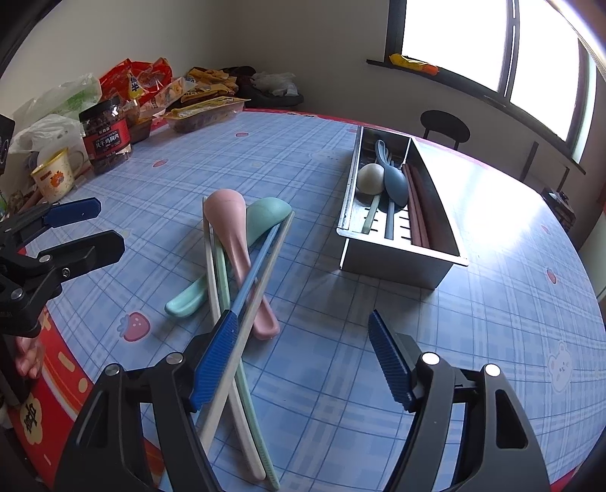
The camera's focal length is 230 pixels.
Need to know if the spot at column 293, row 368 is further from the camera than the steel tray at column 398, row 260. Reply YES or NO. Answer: NO
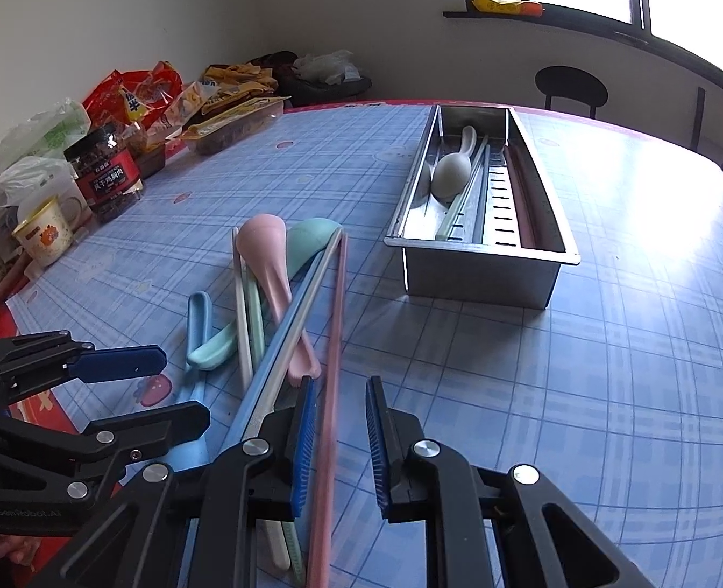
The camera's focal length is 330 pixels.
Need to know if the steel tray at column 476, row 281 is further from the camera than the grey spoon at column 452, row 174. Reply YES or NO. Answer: NO
